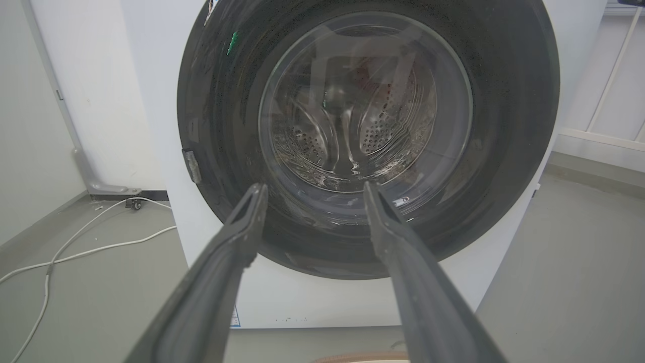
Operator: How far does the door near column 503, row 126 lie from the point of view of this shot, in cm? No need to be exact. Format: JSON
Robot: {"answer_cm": 33}
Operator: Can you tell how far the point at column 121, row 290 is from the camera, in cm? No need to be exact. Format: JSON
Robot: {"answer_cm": 67}
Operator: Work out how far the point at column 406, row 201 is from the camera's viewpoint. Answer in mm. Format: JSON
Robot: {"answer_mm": 427}
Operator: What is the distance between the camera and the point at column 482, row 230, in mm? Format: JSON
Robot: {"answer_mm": 386}
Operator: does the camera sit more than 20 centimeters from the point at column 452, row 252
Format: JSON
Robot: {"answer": true}
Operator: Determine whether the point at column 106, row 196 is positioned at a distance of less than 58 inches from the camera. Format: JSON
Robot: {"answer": true}
